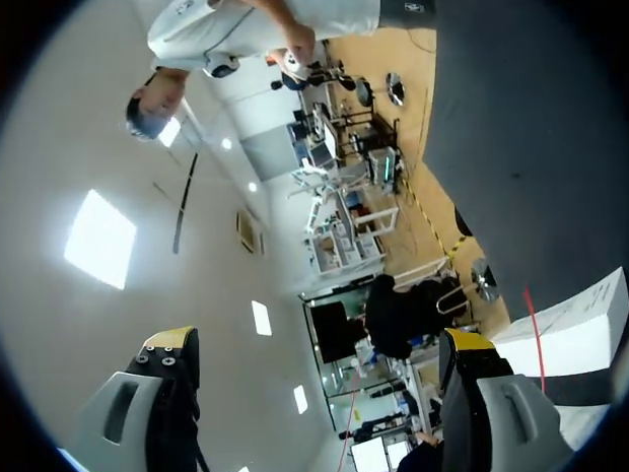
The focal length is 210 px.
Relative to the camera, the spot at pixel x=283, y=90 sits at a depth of 4.1 m.
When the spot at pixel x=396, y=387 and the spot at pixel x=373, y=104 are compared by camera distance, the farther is the spot at pixel x=396, y=387.
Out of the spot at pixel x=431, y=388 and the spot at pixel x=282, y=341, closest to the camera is the spot at pixel x=431, y=388.
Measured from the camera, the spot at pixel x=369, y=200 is 4.4 m away.
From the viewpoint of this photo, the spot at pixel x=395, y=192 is 2.8 m away.
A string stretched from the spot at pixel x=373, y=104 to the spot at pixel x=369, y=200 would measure 2.3 m.
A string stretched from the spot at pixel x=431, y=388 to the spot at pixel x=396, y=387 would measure 1.4 m.
